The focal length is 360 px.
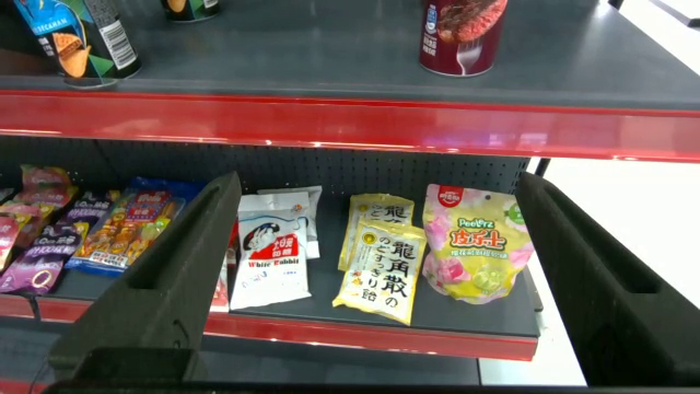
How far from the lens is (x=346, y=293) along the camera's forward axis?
23.96 inches

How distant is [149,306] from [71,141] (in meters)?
0.908

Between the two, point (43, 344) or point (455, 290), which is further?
point (43, 344)

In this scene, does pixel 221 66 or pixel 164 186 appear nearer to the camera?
pixel 221 66

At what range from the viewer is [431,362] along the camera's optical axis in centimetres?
94.7

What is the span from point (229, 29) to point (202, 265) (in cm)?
39.9

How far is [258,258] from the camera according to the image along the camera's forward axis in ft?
2.120

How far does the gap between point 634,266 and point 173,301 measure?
0.337ft

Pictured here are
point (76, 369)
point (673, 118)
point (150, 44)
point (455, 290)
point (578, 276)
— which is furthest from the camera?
point (455, 290)

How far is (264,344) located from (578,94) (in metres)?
0.941

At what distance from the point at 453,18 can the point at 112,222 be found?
2.405 feet

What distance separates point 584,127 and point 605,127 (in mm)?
15

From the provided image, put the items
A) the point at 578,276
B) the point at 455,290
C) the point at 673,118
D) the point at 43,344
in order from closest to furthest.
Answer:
the point at 578,276 < the point at 673,118 < the point at 455,290 < the point at 43,344

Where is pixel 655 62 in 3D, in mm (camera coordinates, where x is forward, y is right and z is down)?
(318, 266, -118)

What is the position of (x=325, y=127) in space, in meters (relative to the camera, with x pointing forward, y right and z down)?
(0.294, -0.021, -0.057)

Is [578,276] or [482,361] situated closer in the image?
[578,276]

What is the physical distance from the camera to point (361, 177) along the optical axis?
0.769 m

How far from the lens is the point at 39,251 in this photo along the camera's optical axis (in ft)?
2.299

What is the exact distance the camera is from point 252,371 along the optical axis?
938 millimetres

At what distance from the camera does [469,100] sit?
0.282m

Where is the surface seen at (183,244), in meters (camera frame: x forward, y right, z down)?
(0.090, -0.042, 0.012)

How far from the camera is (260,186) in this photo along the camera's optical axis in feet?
2.636

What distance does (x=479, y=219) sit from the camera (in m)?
0.533
